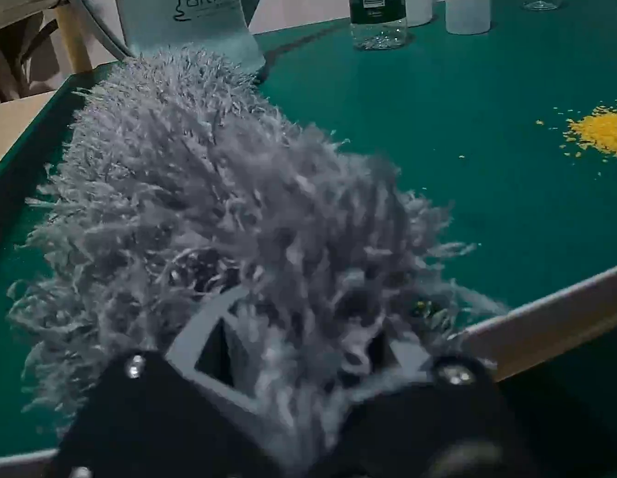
Q1. does the camera sit more than 900 millimeters from point [335, 55]
(Y/N)
A1. N

Q2. does the camera sit more than 140 millimeters from point [414, 128]
(Y/N)
A2. Y

Q3. does the camera sit more than 600 millimeters from point [23, 94]
(Y/N)
A3. Y

Q4. does the camera sit more than 570 millimeters from point [104, 43]
(Y/N)
A4. N

Q5. does the camera sit more than 600 millimeters from point [377, 140]
(Y/N)
A5. N

